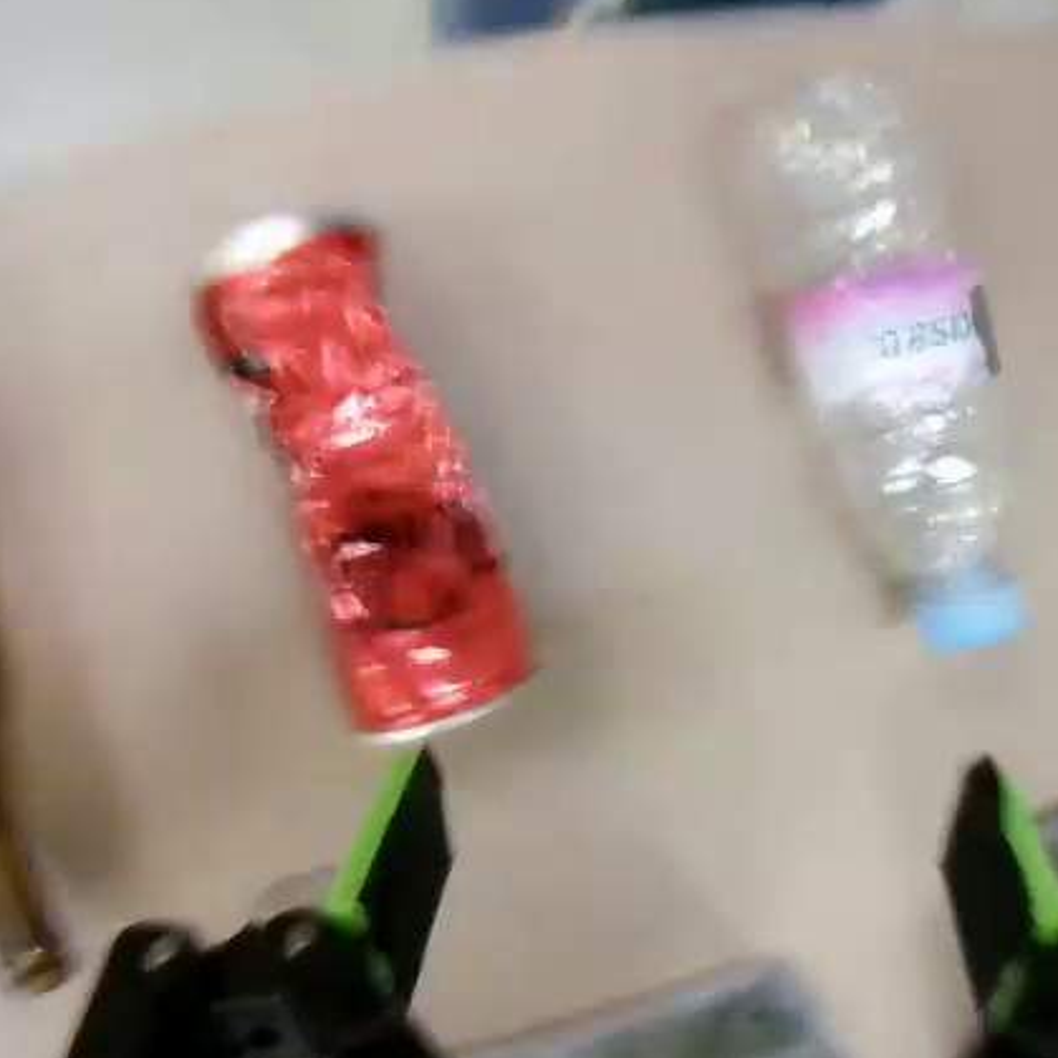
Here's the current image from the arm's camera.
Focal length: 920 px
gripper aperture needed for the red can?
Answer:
4.1 cm
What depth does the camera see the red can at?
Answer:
21.2 cm
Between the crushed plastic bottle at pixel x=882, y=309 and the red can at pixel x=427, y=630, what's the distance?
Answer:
14.2 cm
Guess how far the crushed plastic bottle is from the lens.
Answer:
23.0 cm
